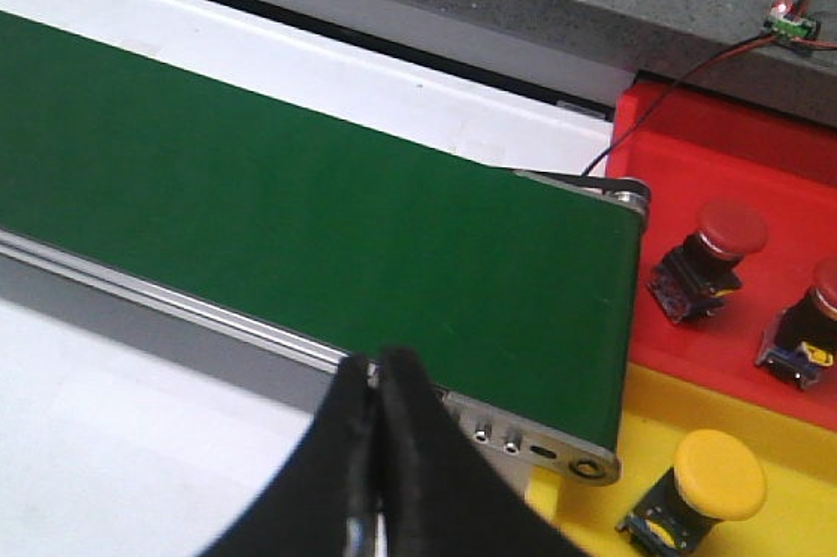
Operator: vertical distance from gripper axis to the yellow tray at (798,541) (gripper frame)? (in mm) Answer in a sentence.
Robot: Aligning the fingers with the yellow tray, as seen in the wrist camera, takes a vertical move of 215 millimeters down.
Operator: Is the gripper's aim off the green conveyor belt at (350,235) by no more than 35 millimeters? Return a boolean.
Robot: false
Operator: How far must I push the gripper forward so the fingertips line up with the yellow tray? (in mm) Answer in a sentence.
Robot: The approach-axis offset between the TCP and the yellow tray is 193 millimeters.
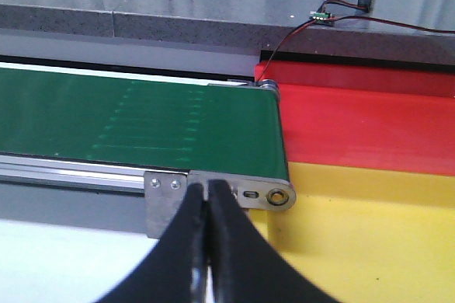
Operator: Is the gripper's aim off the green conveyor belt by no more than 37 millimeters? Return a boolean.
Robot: false
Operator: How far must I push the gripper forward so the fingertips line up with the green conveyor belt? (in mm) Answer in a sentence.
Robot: The approach-axis offset between the TCP and the green conveyor belt is 218 millimeters.
